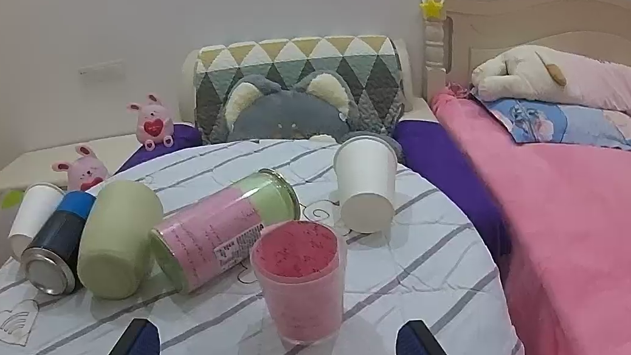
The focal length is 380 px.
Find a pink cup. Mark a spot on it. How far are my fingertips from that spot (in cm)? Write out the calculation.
Where the fingertips would meet: at (279, 330), depth: about 12.9 cm
Pink cup: at (298, 260), depth: about 28.6 cm
Ahead = object depth - fingertip depth = 28.6 - 12.9 = 15.7 cm
Right of the fingertips: about 1.6 cm
Down from the fingertips: about -1.1 cm
Distance = sqrt(ahead^2 + right^2 + down^2) = sqrt(15.7^2 + 1.6^2 + (-1.1)^2) = 15.8 cm
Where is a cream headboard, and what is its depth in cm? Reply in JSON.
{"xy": [541, 15], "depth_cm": 91.0}
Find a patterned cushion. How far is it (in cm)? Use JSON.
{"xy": [368, 64], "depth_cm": 103.3}
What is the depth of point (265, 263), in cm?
26.9
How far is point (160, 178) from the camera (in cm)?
51.2
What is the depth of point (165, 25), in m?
1.192
